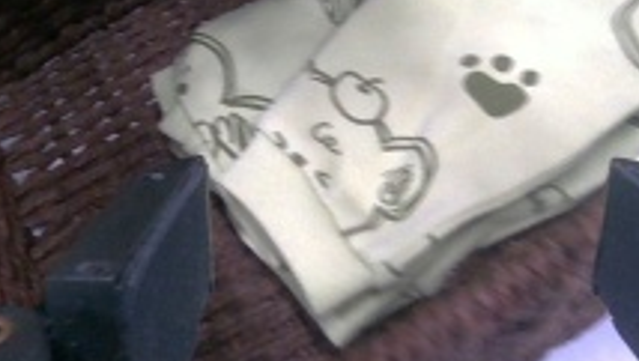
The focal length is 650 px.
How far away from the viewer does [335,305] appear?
0.658 ft

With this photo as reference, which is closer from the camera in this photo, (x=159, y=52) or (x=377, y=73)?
(x=377, y=73)

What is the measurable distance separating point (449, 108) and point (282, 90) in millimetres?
61

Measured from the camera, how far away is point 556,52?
0.767ft

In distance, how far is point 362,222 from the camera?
216 millimetres

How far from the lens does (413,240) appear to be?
0.656ft

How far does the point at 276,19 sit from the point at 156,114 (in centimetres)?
7.9

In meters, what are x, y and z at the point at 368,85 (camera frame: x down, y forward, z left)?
(-0.035, 0.238, -0.018)

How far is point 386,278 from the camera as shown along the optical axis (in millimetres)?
199

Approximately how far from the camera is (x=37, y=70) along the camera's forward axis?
13.13 inches

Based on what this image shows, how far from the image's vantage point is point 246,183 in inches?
8.65

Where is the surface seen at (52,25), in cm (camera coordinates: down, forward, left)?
(-7.8, 32.7, 13.3)

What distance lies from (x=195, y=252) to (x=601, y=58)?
0.187 m

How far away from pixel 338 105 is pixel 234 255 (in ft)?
0.237

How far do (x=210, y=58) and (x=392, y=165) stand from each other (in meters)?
0.083

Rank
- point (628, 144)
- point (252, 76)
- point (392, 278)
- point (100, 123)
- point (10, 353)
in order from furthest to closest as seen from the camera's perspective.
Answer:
point (100, 123) → point (252, 76) → point (628, 144) → point (392, 278) → point (10, 353)

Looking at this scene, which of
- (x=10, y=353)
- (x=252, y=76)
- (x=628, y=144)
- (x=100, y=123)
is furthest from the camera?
(x=100, y=123)

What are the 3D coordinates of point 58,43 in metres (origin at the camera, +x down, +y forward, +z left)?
(-0.070, 0.334, 0.132)

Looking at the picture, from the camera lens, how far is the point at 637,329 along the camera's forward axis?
0.293 feet

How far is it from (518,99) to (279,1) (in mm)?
103

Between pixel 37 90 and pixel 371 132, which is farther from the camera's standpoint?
pixel 37 90

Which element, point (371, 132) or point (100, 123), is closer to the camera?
point (371, 132)

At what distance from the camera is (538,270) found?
0.113 m
